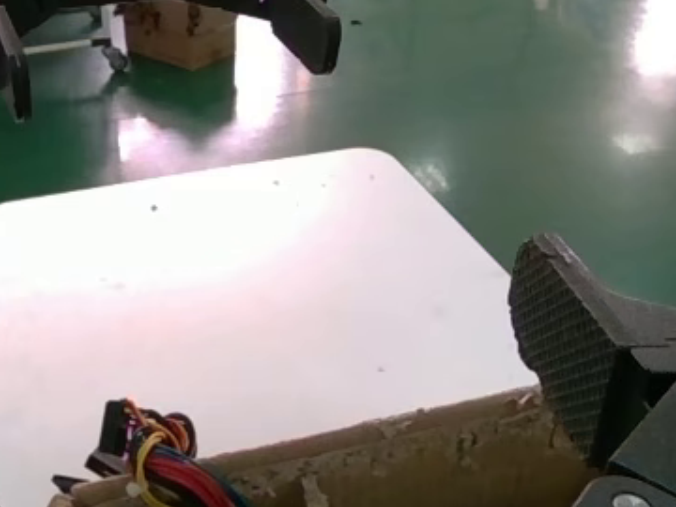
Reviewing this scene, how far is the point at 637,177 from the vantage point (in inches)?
81.81

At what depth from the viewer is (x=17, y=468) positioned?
2.138 ft

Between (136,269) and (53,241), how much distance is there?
116mm

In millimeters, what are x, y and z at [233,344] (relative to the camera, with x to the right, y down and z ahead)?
(-104, 89, 801)

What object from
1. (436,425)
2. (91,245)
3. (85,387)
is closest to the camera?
(436,425)

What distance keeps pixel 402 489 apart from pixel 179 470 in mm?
118

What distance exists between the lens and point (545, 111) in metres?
2.34

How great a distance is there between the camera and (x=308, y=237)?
960 millimetres

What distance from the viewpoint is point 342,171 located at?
109.0cm

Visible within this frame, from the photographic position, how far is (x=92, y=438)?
68.5cm

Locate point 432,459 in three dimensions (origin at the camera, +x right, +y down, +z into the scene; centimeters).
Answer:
(4.2, 9.7, 40.5)

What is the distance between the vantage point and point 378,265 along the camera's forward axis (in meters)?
0.93

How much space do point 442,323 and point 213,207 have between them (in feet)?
1.03

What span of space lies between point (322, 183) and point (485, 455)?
0.68 meters

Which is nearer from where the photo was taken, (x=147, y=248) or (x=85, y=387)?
(x=85, y=387)

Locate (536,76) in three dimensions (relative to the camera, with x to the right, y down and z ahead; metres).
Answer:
(0.569, -0.526, 2.528)

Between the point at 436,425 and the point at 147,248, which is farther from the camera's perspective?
the point at 147,248

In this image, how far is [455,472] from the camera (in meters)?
0.41

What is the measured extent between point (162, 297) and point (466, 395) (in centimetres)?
31.5

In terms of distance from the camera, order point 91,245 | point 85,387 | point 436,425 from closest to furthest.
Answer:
point 436,425 < point 85,387 < point 91,245

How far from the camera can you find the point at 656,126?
230.4 centimetres

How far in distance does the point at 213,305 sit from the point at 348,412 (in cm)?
19.3
